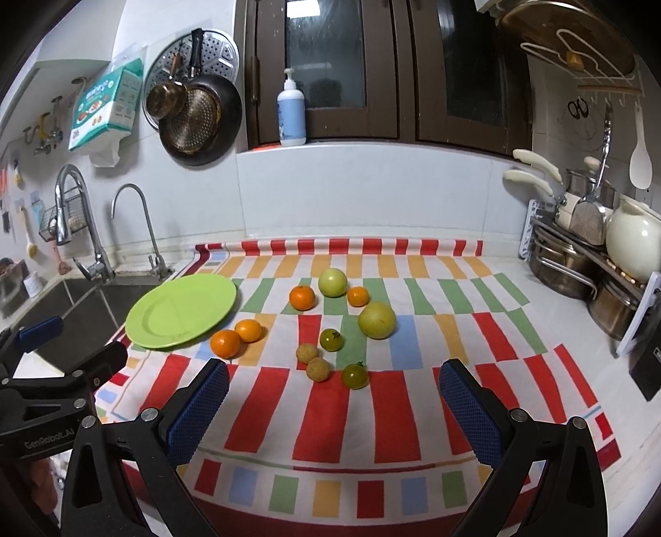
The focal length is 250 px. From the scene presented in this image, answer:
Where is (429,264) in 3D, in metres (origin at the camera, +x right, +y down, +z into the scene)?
(0.206, -0.042, 0.526)

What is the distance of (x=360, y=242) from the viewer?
0.56 meters

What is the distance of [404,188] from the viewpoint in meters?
0.52

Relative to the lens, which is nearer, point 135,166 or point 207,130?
point 207,130

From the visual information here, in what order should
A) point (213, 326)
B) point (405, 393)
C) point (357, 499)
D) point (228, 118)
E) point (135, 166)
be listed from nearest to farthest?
point (357, 499) < point (405, 393) < point (213, 326) < point (228, 118) < point (135, 166)

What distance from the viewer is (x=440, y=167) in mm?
487

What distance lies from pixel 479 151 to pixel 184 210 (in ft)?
2.53

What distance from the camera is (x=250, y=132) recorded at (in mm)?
521

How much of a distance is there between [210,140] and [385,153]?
14.91 inches

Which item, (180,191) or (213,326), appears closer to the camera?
(213,326)

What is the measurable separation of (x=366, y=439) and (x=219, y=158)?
59.9cm

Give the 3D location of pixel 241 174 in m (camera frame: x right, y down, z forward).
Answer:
(-0.211, -0.250, 0.515)

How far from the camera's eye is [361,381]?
26.1 centimetres

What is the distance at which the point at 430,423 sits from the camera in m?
0.22

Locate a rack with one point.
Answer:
[599,264]

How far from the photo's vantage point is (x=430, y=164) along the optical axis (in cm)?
48.6

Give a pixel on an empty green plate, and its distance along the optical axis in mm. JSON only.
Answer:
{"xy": [182, 311], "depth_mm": 393}

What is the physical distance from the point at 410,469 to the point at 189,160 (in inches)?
26.66

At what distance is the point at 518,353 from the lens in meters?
0.28
